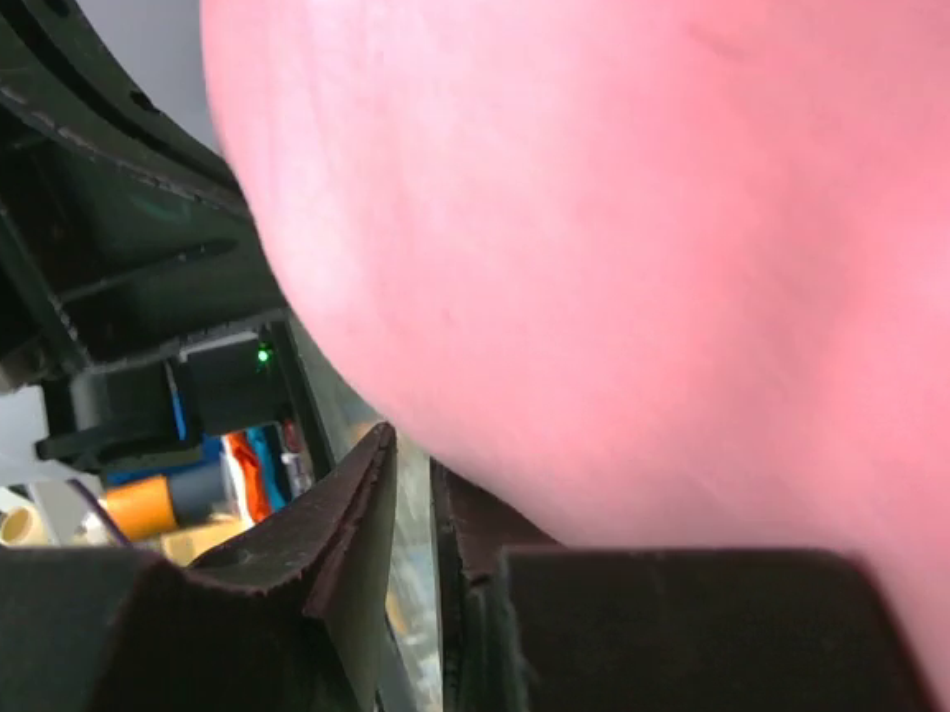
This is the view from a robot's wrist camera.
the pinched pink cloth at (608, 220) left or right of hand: right
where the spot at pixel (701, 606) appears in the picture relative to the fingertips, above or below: below
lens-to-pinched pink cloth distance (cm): 7
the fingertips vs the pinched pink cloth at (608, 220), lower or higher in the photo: lower
